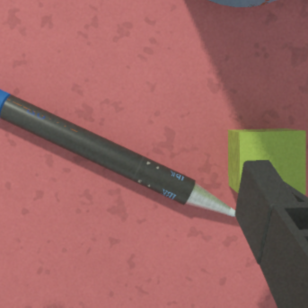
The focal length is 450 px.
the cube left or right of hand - Right
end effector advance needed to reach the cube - 3.5 centimetres
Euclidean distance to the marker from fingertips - 5.5 centimetres
